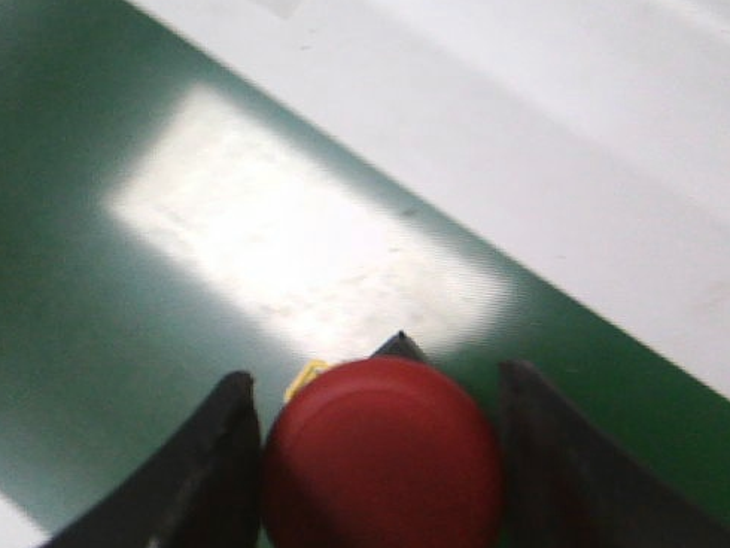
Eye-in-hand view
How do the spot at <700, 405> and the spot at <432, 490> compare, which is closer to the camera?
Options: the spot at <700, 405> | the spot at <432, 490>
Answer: the spot at <432, 490>
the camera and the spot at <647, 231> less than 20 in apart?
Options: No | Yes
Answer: Yes
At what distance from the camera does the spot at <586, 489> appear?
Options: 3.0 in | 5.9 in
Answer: 3.0 in
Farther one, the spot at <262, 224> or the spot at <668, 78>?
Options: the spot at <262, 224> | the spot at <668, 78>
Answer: the spot at <668, 78>
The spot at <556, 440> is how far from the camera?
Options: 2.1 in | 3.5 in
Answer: 3.5 in
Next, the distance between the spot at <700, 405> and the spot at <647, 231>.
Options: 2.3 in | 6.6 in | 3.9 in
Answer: 3.9 in
